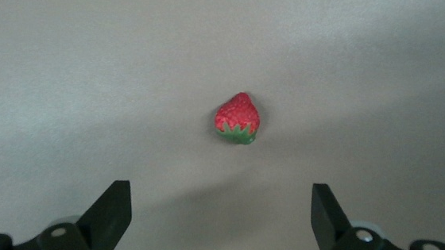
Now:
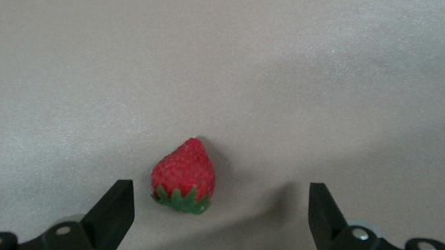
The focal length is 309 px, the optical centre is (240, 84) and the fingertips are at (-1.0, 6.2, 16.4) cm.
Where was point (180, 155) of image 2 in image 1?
[237, 103]
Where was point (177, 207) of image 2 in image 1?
[236, 137]
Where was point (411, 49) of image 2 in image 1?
[403, 37]
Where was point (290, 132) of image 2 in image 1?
[312, 91]
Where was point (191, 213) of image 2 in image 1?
[242, 144]
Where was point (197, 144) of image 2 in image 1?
[246, 96]
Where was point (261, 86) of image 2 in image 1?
[291, 57]
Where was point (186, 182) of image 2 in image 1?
[243, 121]
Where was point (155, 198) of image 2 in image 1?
[219, 131]
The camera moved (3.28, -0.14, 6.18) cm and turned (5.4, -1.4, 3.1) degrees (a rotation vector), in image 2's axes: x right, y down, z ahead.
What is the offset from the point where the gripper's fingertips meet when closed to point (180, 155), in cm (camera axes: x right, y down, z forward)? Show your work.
In image 1: (237, 103)
Lens distortion: small
Without the rotation = (237, 103) rotated by (-5.4, 1.4, -3.1) degrees = (246, 132)
Disparity in x = 246 - 180 = 66 px
Pixels from centre = 246 - 240 = 6 px
Depth = (focal length * move right - pixels from centre * move ahead) / disparity = (309 * 3.28 - 6 * 6.18) / 66 = (1013.52 - 37.08) / 66 = 976.44 / 66 = 14.8 cm
Right of the camera = (x - centre x) * depth / focal length = (180 - 240) * 14.8 / 309 = -2.9 cm
Down from the camera = (y - centre y) * depth / focal length = (155 - 84) * 14.8 / 309 = 3.4 cm
From the fingertips = (right, down, depth) - fingertips = (-2.9, 3.4, 14.8) - (-1.0, 6.2, 16.4) = (-1.9, -2.8, -1.6) cm
Between the fingers? no
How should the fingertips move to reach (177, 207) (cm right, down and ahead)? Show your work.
In image 1: (236, 137)
Lens distortion: small
Without the rotation = (236, 137) rotated by (-5.4, 1.4, -3.1) degrees = (247, 167)
Disparity in x = 247 - 177 = 70 px
Pixels from centre = 247 - 240 = 7 px
Depth = (focal length * move right - pixels from centre * move ahead) / disparity = (309 * 3.28 - 7 * 6.18) / 70 = (1013.52 - 43.26) / 70 = 970.26 / 70 = 13.9 cm
Right of the camera = (x - centre x) * depth / focal length = (177 - 240) * 13.9 / 309 = -2.8 cm
Down from the camera = (y - centre y) * depth / focal length = (207 - 84) * 13.9 / 309 = 5.5 cm
From the fingertips = (right, down, depth) - fingertips = (-2.8, 5.5, 13.9) - (-1.0, 6.2, 16.4) = (-1.8, -0.7, -2.5) cm
Between the fingers? maybe
